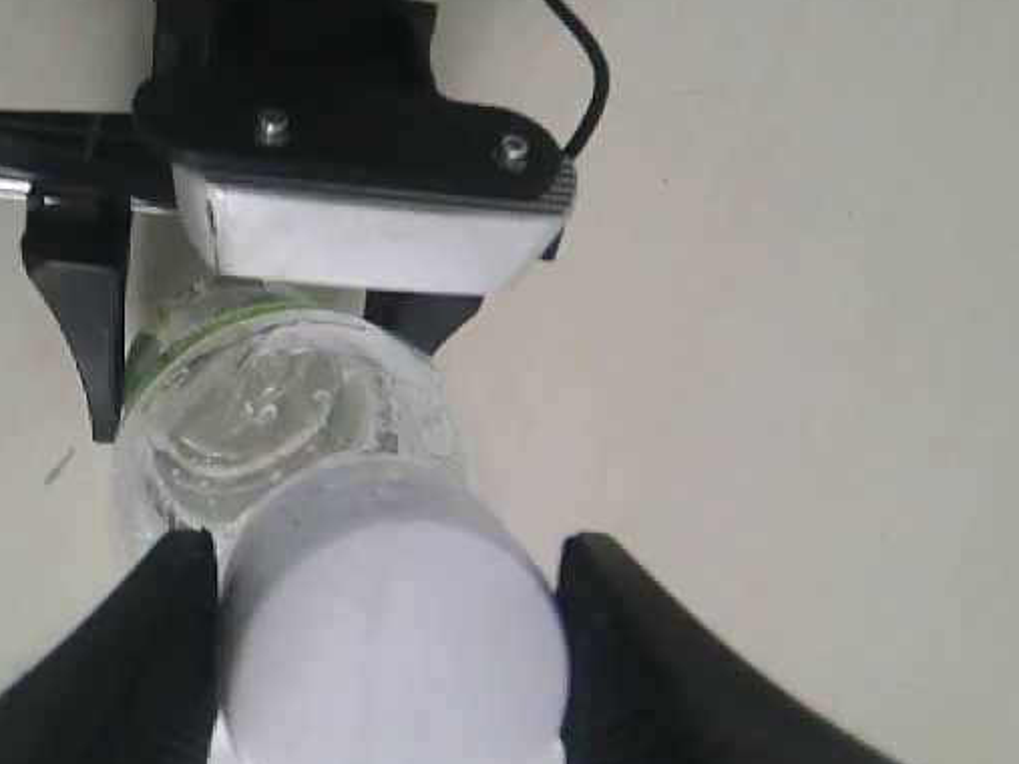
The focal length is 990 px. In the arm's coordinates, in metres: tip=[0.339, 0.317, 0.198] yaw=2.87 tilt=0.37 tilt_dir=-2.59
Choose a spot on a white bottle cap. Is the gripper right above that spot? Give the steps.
White bottle cap: pixel (415, 644)
Going straight down, the gripper lands at: (198, 373)
Gap right in the picture ≈ -0.007 m, after correcting for the viewing angle (in raw pixels, the point is right of the landing spot)
Gap up in the picture ≈ 0.009 m, after correcting for the viewing angle (in raw pixels, the point is below the landing spot)
Picture right, in the arm's axes = (cos(yaw), sin(yaw)) = (cos(2.87), sin(2.87)) = (-0.963, 0.268)
Picture up, in the arm's axes = (-sin(yaw), cos(yaw)) = (-0.268, -0.963)
Move = gap right × picture right + gap up × picture up = -0.007 × (-0.963, 0.268) + 0.009 × (-0.268, -0.963) = (0.004, -0.011) m
New position = tip + move = (0.339, 0.317) + (0.004, -0.011) = (0.343, 0.306) m
Distance to move = √(0.004² + (-0.011)²) = 0.012 m
Lined up (within 0.02 m)? 0.012 < 0.02, so yes
